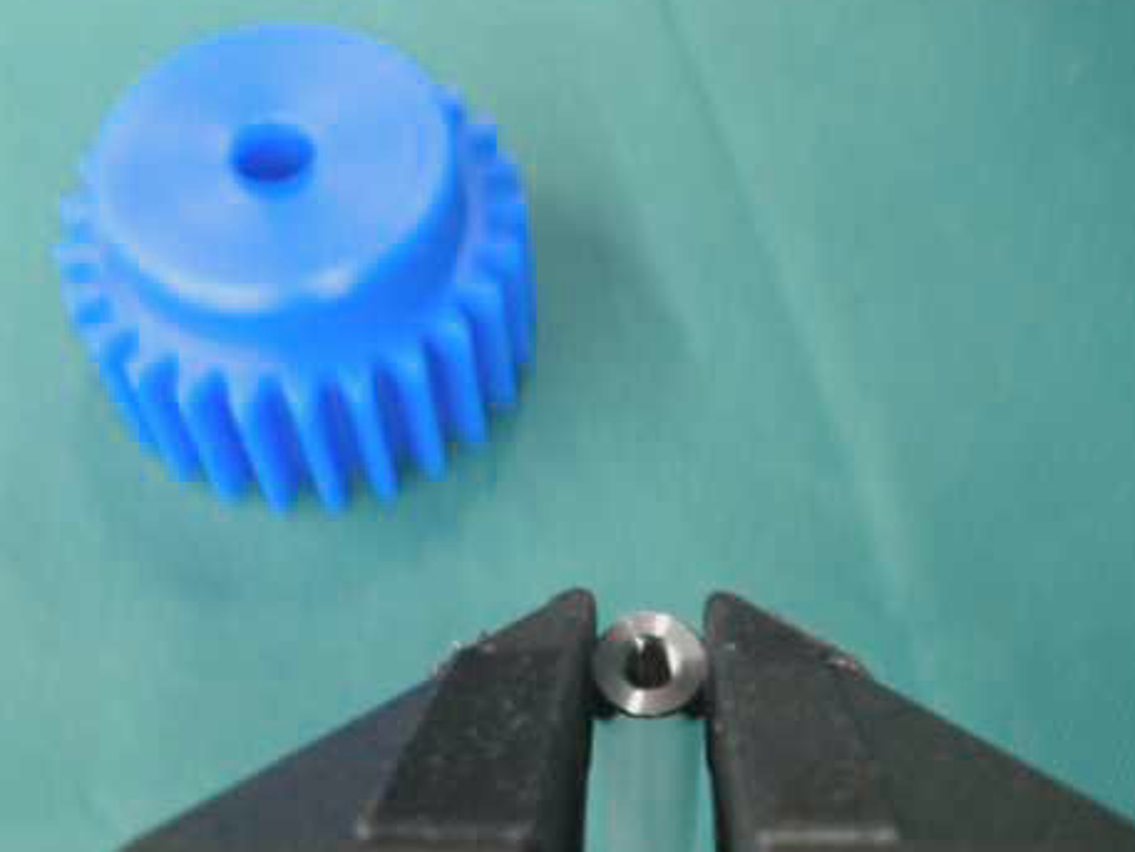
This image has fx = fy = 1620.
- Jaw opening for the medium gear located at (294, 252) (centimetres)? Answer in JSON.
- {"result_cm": 8}
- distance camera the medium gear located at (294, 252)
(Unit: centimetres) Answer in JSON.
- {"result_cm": 25}
